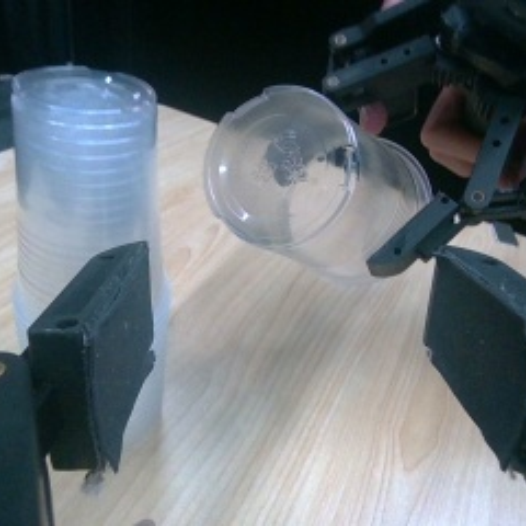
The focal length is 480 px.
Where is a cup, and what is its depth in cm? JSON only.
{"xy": [316, 189], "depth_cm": 14.0}
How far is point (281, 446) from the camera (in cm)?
27.6
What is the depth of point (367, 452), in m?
0.281
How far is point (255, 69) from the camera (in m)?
1.179
